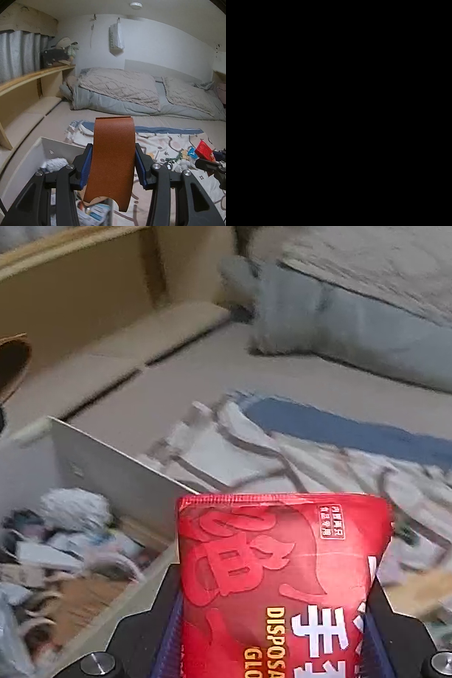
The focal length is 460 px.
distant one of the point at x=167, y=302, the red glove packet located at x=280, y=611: The point at x=167, y=302.
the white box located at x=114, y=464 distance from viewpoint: 0.456 m.
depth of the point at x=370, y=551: 0.105 m.
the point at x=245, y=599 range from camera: 0.099 m.
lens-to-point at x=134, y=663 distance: 0.078 m.
